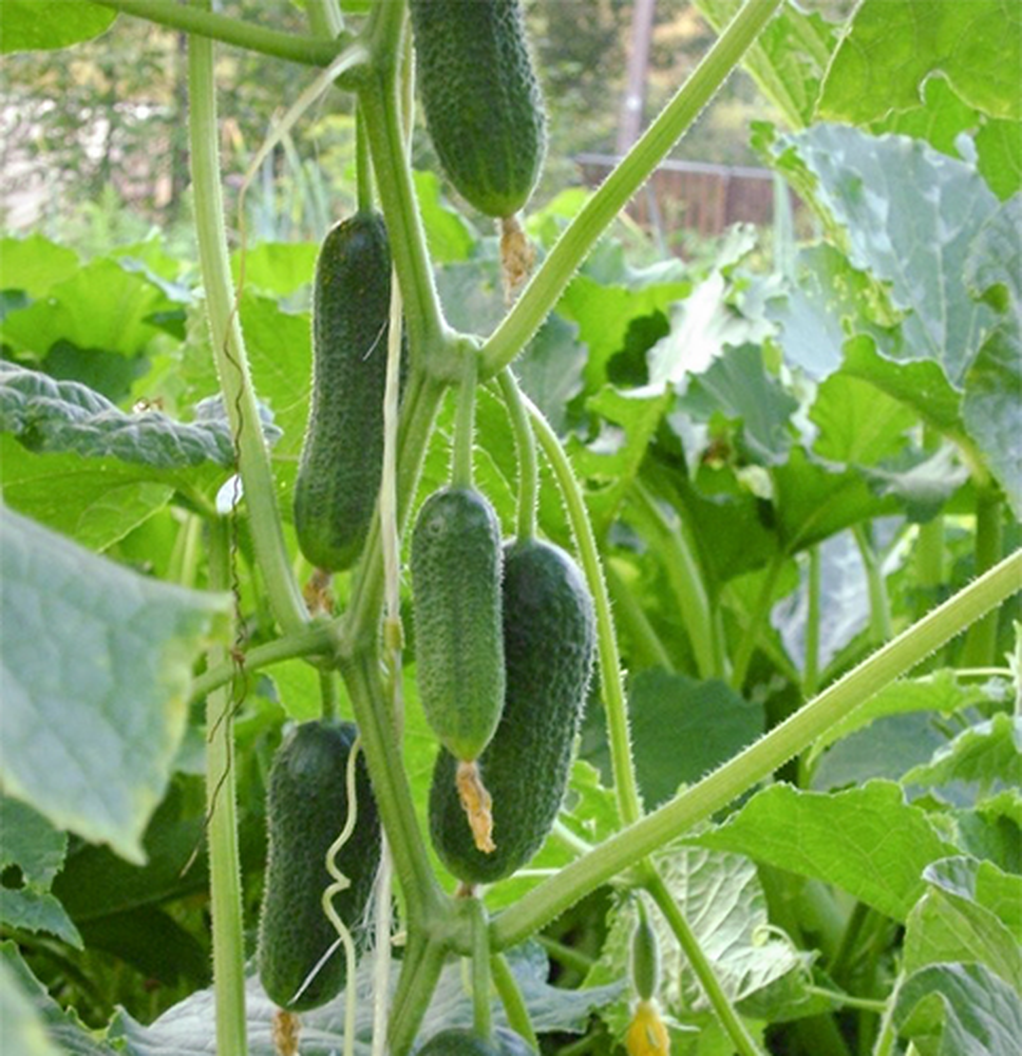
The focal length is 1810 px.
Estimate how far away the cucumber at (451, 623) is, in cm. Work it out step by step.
Edges: (455, 485), (463, 762)
Physical span: about 11.6 cm
Span in the image = sqrt((463 - 455)^2 + (762 - 485)^2) = 277 px
Distance = focal length * physical span / span in the image = 1810 * 11.6 / 277 = 75.8 cm
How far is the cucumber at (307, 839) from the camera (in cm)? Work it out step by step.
Edges: (327, 719), (309, 1011)
Physical span: about 14.4 cm
Span in the image = sqrt((327 - 309)^2 + (1011 - 719)^2) = 293 px
Distance = focal length * physical span / span in the image = 1810 * 14.4 / 293 = 89.0 cm
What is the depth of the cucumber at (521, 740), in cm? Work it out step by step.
Edges: (572, 559), (465, 884)
Physical span: about 15.8 cm
Span in the image = sqrt((572 - 465)^2 + (884 - 559)^2) = 342 px
Distance = focal length * physical span / span in the image = 1810 * 15.8 / 342 = 83.6 cm
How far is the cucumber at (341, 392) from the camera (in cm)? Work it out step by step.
Edges: (364, 210), (327, 574)
Physical span: about 17.5 cm
Span in the image = sqrt((364 - 327)^2 + (574 - 210)^2) = 366 px
Distance = focal length * physical span / span in the image = 1810 * 17.5 / 366 = 86.5 cm
